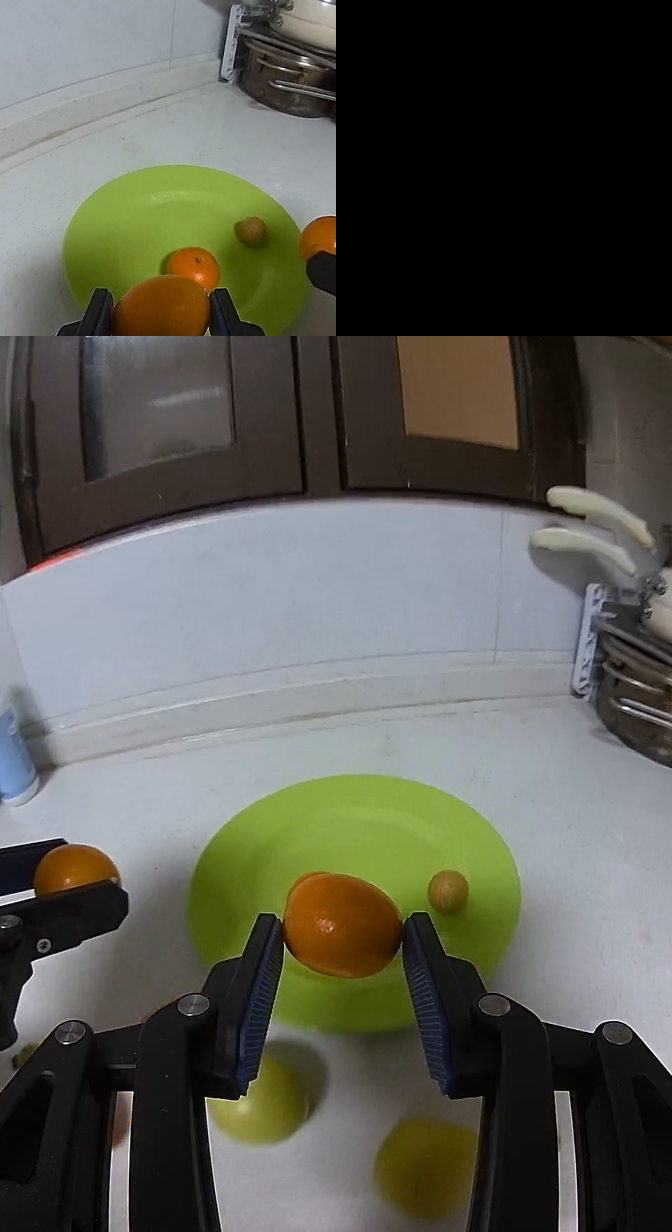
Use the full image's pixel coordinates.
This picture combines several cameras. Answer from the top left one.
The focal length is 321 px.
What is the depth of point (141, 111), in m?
0.489
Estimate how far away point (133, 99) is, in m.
0.492
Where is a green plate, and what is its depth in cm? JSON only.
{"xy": [142, 220], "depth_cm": 31.3}
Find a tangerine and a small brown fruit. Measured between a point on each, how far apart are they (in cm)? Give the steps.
Tangerine: at (193, 265), depth ≈ 24.0 cm
Small brown fruit: at (251, 231), depth ≈ 28.8 cm
Offset in the image plane ≈ 6.3 cm
Depth offset = 28.8 − 24.0 = 4.8 cm
Total distance = √(offset in the image plane² + depth offset²) = √(6.3² + 4.8²) = 7.9 cm
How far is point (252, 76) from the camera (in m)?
0.531
